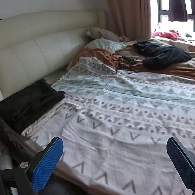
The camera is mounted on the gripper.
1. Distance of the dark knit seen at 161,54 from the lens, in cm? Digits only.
91.9
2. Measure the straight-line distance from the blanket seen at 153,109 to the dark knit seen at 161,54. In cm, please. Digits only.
65.1
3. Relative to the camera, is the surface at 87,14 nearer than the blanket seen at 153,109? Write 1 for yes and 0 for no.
0
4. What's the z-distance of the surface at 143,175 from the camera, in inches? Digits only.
10.8
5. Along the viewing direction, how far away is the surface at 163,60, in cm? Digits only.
88.1
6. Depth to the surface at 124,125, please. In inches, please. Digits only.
17.9
